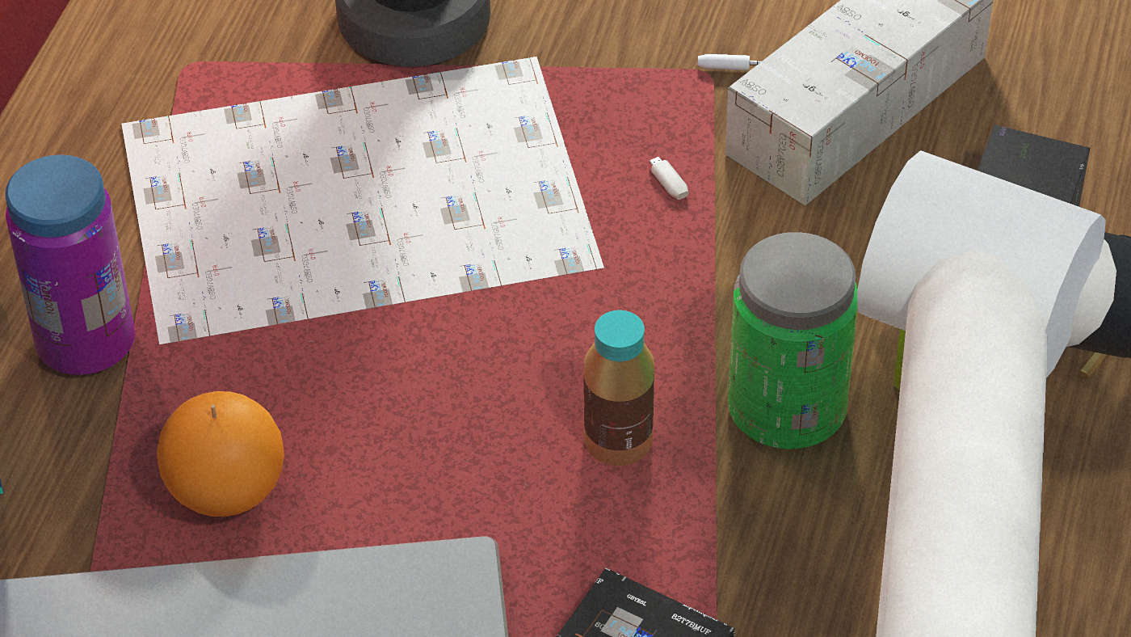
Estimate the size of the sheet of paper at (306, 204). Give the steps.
True size ≈ 29.6 cm
Edges: (141, 233), (568, 160)
Size in the image = √((568 − 141)² + (233 − 160)²) = 433 px
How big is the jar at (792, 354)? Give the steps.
True size ≈ 14.1 cm
Edges: (787, 448), (799, 232)
Size in the image = √((799 − 787)² + (448 − 232)²) = 216 px
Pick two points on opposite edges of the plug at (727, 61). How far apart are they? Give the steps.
True size ≈ 4.3 cm
Edges: (698, 61), (758, 63)
Size in the image = √((758 − 698)² + (63 − 61)²) = 60 px
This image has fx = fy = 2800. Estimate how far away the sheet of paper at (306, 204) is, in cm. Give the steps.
Distance from the camera = focal length × true size ÷ size in the image = 2800 × 29.6 ÷ 433 = 191.4 cm
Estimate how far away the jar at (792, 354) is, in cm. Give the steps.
Distance from the camera = focal length × true size ÷ size in the image = 2800 × 14.1 ÷ 216 = 182.8 cm
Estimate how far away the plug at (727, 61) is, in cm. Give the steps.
Distance from the camera = focal length × true size ÷ size in the image = 2800 × 4.3 ÷ 60 = 200.7 cm
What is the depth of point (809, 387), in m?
1.708
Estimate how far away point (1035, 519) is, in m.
1.280
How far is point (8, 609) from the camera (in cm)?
166.5
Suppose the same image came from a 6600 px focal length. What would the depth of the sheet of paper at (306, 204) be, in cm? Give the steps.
Distance from the camera = focal length × true size ÷ size in the image = 6600 × 29.6 ÷ 433 = 451.2 cm
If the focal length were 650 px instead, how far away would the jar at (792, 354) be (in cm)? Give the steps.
Distance from the camera = focal length × true size ÷ size in the image = 650 × 14.1 ÷ 216 = 42.4 cm
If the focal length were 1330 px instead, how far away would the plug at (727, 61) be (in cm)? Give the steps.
Distance from the camera = focal length × true size ÷ size in the image = 1330 × 4.3 ÷ 60 = 95.3 cm
